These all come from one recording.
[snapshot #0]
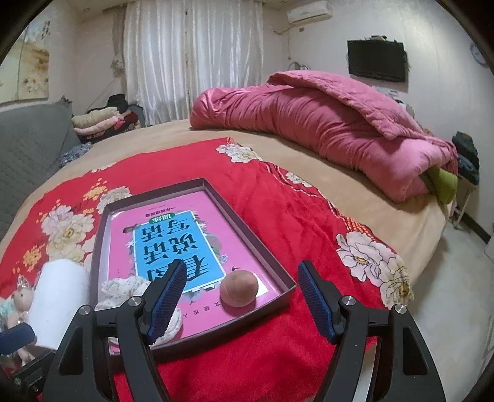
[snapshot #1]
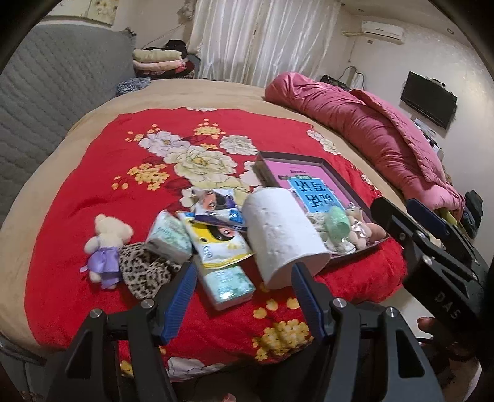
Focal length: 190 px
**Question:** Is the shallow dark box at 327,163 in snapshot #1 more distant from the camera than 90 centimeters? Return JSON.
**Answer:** {"estimate": false}

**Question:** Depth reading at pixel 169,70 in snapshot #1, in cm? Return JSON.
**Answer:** {"estimate_cm": 130.1}

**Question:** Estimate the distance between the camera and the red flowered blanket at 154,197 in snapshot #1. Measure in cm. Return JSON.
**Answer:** {"estimate_cm": 31.3}

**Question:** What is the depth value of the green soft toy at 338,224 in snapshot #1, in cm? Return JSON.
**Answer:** {"estimate_cm": 28.1}

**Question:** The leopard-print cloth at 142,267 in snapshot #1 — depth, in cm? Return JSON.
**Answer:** {"estimate_cm": 19.5}

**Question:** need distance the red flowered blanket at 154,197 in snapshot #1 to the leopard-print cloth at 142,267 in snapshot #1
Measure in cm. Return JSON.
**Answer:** {"estimate_cm": 15.5}

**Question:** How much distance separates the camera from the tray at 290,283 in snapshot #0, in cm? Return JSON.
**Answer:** {"estimate_cm": 18.9}

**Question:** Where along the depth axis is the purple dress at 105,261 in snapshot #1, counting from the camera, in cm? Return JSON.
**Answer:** {"estimate_cm": 18.3}

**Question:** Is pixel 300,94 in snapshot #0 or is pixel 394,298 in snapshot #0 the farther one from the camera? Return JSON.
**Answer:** {"estimate": "pixel 300,94 in snapshot #0"}

